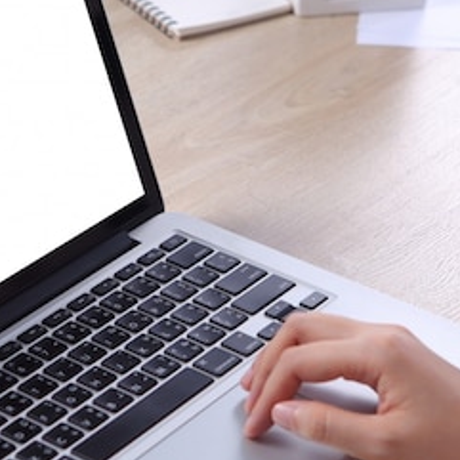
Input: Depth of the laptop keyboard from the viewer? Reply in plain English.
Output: The distance between the lens and the laptop keyboard is 1.24 meters.
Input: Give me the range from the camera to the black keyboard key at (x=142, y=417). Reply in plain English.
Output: The camera depth at the black keyboard key at (x=142, y=417) is 1.23 meters.
